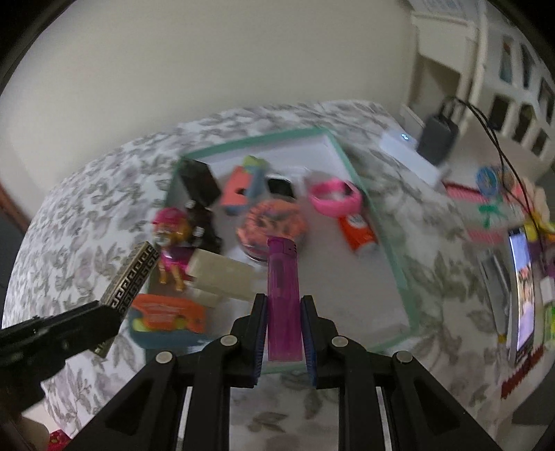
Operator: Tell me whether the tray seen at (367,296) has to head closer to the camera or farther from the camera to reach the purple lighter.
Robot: closer
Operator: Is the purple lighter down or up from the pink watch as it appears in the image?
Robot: down
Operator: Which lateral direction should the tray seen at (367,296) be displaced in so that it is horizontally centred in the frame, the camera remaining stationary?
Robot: left
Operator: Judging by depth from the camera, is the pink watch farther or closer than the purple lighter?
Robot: farther
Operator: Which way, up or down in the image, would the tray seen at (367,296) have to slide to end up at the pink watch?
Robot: up
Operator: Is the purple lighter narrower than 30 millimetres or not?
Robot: yes
